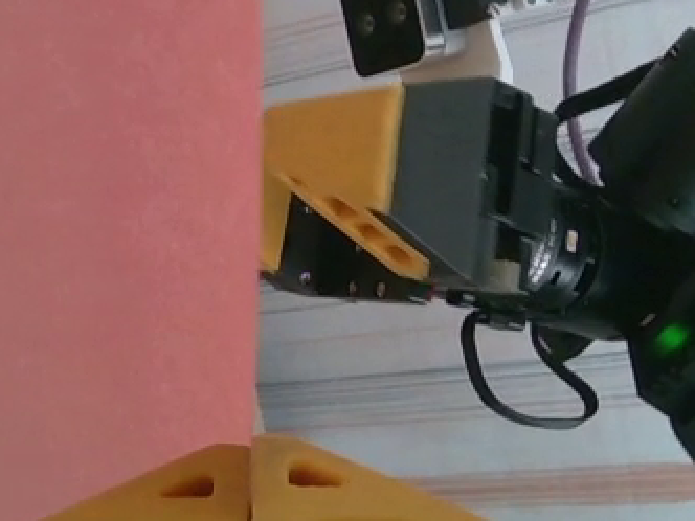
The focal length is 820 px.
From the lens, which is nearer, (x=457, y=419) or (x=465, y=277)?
(x=465, y=277)

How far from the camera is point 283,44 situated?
0.71 meters

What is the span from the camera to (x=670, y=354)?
12.89 inches

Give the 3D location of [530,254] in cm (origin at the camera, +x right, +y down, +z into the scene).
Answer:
(5.7, -0.3, 26.9)

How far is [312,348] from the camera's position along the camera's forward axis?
0.79 m

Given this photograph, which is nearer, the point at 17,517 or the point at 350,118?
the point at 350,118

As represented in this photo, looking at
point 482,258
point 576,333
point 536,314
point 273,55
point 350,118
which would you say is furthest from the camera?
point 273,55

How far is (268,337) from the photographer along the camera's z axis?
0.79m

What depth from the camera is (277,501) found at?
3.04 inches

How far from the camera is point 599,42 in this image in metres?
0.66

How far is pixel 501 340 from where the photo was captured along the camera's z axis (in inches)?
29.47

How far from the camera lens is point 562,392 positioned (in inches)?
29.43

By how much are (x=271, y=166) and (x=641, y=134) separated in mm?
151

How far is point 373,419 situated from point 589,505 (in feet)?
0.66

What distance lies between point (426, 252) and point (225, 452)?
143 mm

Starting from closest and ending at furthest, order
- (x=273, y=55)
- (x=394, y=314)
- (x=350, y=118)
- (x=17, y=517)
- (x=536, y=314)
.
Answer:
(x=350, y=118) < (x=17, y=517) < (x=536, y=314) < (x=273, y=55) < (x=394, y=314)

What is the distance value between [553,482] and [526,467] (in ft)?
0.09

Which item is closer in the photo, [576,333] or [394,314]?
[576,333]

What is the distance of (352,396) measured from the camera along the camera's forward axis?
799mm

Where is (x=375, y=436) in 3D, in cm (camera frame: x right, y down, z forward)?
(2.4, 16.6, 80.7)

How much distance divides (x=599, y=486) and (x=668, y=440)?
0.08 metres

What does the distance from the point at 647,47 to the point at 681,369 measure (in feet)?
1.33

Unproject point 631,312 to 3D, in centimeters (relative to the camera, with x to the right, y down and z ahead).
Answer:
(10.6, 1.9, 32.7)
